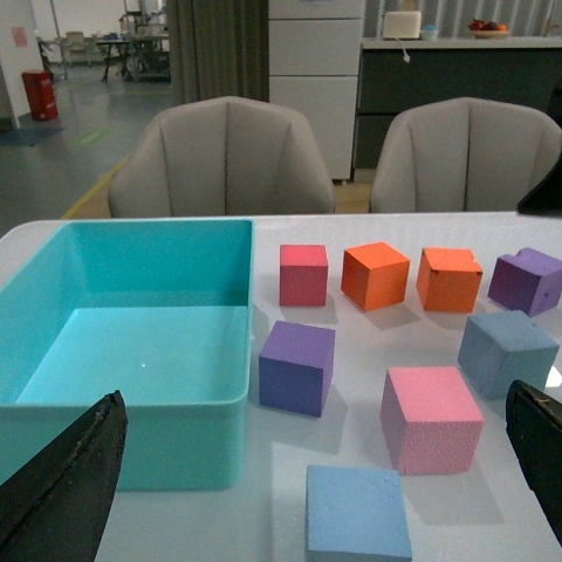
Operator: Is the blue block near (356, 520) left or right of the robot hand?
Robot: right
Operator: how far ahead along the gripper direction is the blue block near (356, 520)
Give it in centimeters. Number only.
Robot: 9.4
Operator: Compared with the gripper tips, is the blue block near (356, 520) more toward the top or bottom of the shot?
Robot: bottom
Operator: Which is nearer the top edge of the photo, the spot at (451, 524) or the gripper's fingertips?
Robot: the gripper's fingertips
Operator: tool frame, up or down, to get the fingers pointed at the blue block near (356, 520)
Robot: down
